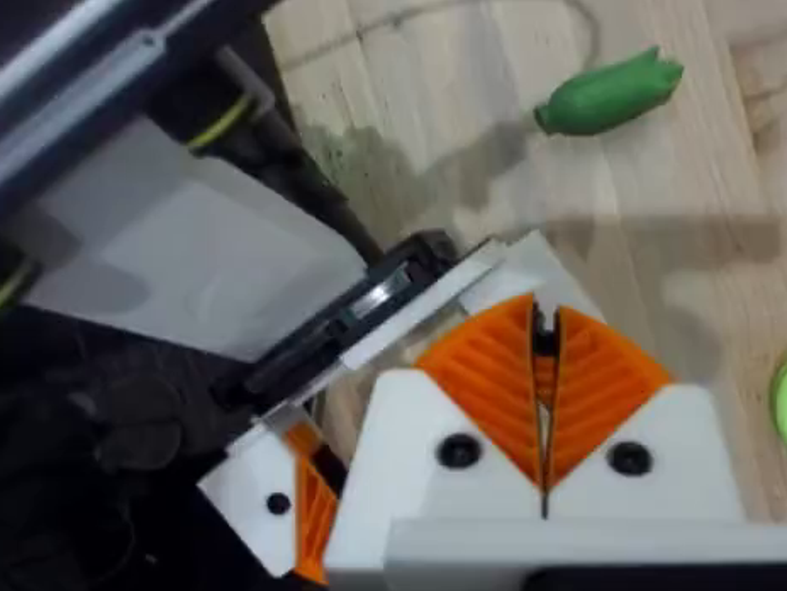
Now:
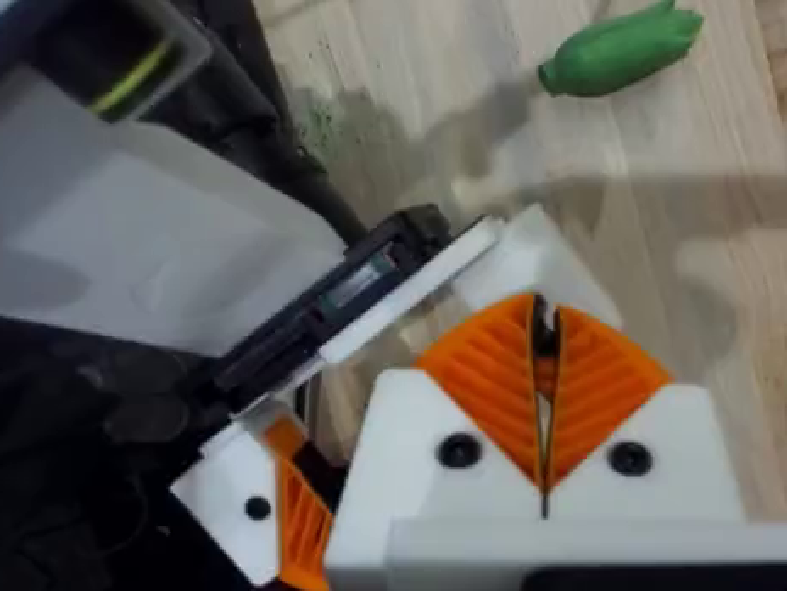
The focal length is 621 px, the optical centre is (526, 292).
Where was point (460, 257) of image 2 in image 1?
[467, 274]
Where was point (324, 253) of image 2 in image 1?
[348, 271]
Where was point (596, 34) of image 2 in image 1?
[587, 80]
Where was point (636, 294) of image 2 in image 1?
[626, 317]
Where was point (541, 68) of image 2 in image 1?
[537, 110]
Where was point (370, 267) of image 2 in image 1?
[387, 283]
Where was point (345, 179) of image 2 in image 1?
[354, 210]
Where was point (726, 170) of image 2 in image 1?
[708, 203]
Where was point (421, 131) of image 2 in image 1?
[426, 166]
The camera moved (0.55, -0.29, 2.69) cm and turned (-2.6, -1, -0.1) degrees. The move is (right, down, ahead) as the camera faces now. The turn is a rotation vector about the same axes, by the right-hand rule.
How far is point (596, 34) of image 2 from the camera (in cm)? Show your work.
Match in image 1: (587, 80)
Lens distortion: small
With the camera's turn undone = (587, 80) rotated by (2.6, 1, 0.1) degrees = (599, 48)
Shift in y = 48 - 34 = 14 px
Pixels from centre = 48 - 292 = -244 px
Depth = (focal length * move down - pixels from centre * move ahead) / shift = (621 * (-0.29) - (-244) * 2.69) / 14 = (-180.09 - (-656.36)) / 14 = 476.27 / 14 = 34.0 cm
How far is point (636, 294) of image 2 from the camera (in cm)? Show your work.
Match in image 1: (626, 317)
Lens distortion: small
With the camera's turn undone = (626, 317) rotated by (2.6, 1, 0.1) degrees = (637, 289)
Shift in y = 289 - 294 = -5 px, too small to triangulate
Estimated depth: about 38.7 cm
